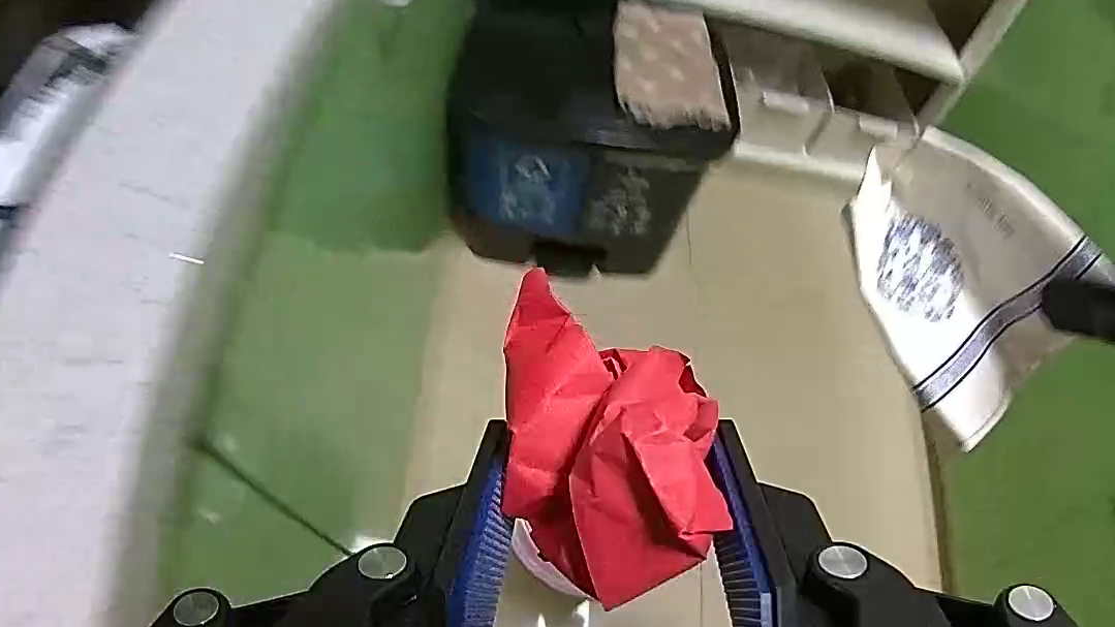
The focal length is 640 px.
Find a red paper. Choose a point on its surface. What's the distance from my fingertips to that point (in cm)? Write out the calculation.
Where the fingertips would meet: at (607, 453), depth ≈ 13.1 cm
Red paper: at (612, 483), depth ≈ 9.7 cm
Forward = object depth − fingertip depth = 9.7 − 13.1 = -3.4 cm
Right of the fingertips ≈ 0.1 cm
Down from the fingertips ≈ -0.4 cm
Straight-line distance = √(forward² + right² + down²) = √((-3.4)² + 0.1² + (-0.4)²) = 3.4 cm
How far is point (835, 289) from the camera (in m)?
1.239
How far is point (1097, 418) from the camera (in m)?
0.660
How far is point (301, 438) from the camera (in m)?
0.357
